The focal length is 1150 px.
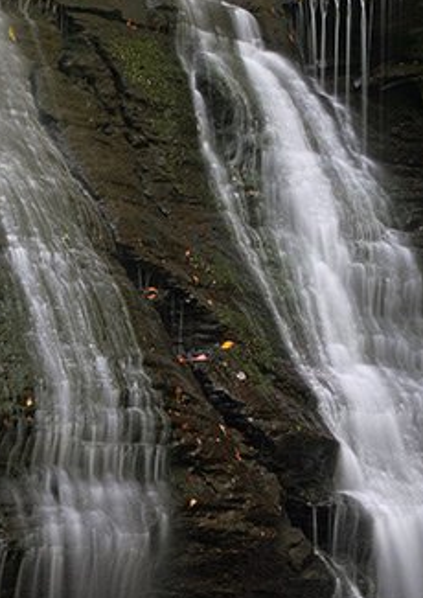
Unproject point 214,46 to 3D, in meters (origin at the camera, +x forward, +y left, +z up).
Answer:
(10.71, -0.03, 2.34)

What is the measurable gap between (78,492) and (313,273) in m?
3.78

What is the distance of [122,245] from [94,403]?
1.72 metres

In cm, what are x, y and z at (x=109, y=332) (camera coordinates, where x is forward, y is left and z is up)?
(690, 61, -20)

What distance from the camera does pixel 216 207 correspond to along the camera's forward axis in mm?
9279

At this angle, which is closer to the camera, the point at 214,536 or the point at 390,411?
the point at 214,536

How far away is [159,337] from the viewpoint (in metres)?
7.29

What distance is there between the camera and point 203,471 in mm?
6623

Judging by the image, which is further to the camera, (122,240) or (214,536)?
(122,240)

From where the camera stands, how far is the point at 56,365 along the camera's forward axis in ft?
21.2

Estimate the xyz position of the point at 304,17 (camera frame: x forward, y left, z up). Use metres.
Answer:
(11.84, -0.95, 2.89)

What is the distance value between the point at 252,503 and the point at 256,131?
4487 mm

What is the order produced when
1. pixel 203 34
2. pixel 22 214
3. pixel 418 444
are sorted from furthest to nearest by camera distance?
1. pixel 203 34
2. pixel 418 444
3. pixel 22 214

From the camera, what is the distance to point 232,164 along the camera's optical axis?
9.89 m

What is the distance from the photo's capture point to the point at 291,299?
353 inches

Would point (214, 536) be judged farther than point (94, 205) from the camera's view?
No

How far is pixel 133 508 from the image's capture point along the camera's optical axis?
6250 millimetres

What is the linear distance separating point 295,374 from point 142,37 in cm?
368

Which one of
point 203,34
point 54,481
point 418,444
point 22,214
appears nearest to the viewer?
point 54,481

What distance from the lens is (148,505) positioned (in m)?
6.30

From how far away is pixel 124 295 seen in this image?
287 inches

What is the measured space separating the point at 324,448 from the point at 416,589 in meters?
1.11

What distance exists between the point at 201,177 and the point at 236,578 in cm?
396
